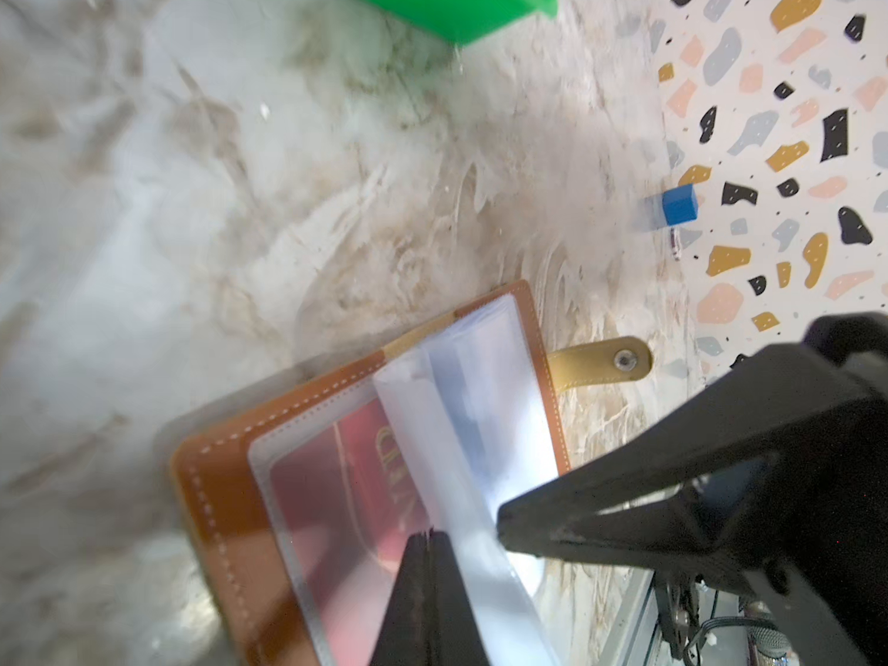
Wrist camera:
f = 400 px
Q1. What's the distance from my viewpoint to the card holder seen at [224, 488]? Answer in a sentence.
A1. That's 87 millimetres.

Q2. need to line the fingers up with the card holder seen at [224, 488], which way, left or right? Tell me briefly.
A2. Confirmed: left.

